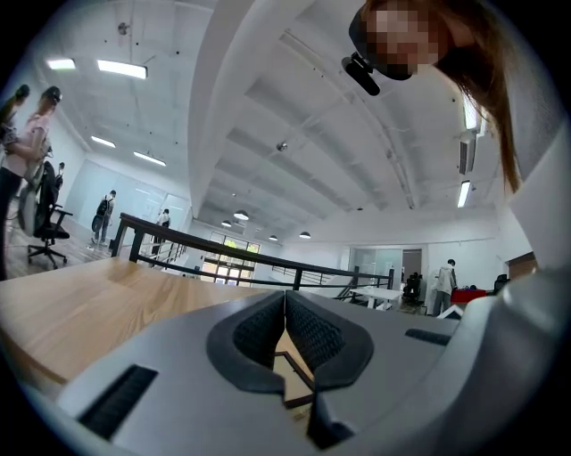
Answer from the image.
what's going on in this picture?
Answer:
a gripper with dark textured jaws is over a light wooden surface in a big white room, with a long-haired person leaning in close and several other people standing farther back.
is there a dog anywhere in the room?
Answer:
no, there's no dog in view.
How much distance separates the camera from the black railing at (225, 250), in meters? A rough figure will do. Return JSON.
Answer:
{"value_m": 1.0}
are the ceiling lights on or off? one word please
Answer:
on
Which is more close to camera, the spot at pixel (202, 150) or the spot at pixel (252, 141)? Return JSON.
Answer:
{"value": "spot at pixel (202, 150)"}
